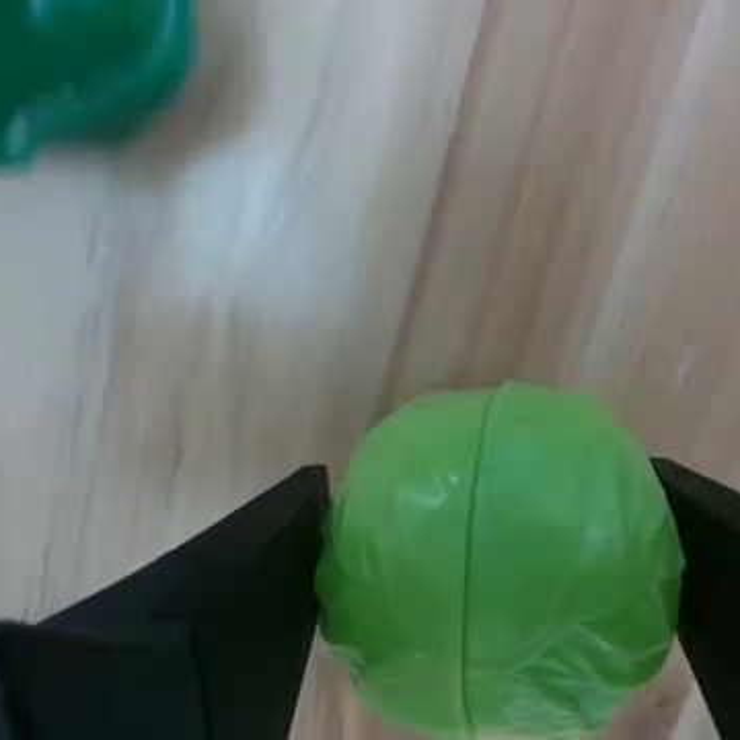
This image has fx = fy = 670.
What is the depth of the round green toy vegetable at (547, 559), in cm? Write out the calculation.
Physical size ≈ 4.5 cm
Endpoints: (323, 559), (681, 559)
Size in pixels = 681 - 323 = 358 px
Distance from the camera = focal length × physical size / size in pixels = 670 × 4.5 / 358 = 8.4 cm
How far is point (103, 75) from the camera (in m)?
0.079
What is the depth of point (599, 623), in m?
0.077
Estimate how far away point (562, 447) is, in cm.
8.1
